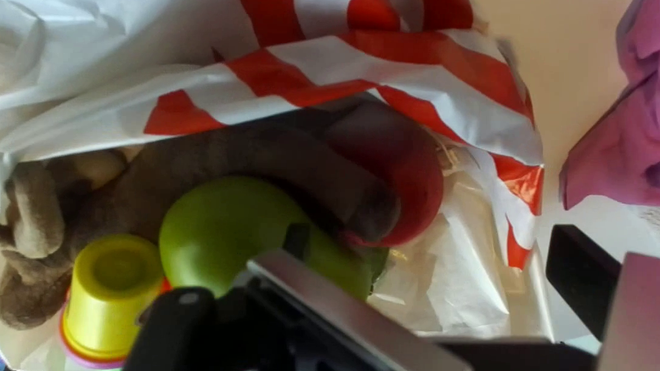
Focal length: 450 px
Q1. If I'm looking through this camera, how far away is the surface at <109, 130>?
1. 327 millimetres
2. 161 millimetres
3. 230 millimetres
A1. 2

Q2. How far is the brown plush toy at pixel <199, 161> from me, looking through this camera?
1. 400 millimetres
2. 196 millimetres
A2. 2

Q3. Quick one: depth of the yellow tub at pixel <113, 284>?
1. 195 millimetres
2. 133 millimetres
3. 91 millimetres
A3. 1

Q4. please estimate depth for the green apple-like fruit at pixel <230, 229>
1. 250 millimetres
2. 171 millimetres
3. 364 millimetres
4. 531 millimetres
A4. 2

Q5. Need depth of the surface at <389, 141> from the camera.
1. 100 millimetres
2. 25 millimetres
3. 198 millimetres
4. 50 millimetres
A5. 3

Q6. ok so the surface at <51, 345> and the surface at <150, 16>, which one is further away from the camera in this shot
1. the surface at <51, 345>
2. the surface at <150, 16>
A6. 1

